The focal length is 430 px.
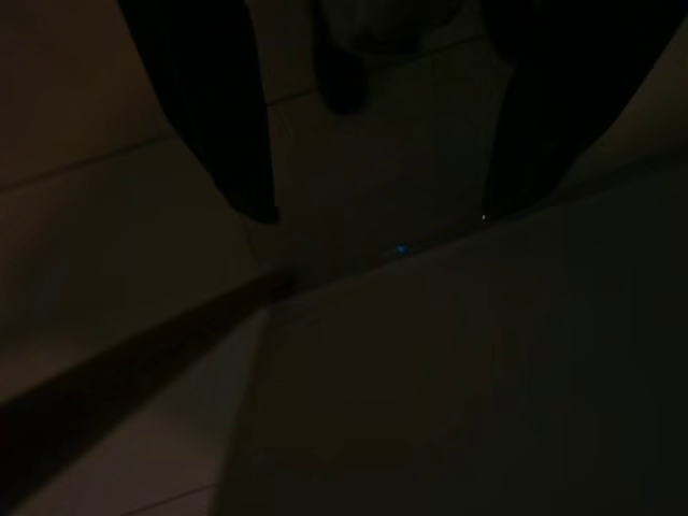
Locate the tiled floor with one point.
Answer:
(199, 414)

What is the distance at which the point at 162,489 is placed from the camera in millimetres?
754

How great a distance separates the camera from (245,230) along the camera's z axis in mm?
663

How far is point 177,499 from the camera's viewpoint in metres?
0.761

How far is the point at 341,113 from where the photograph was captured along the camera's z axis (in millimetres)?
630
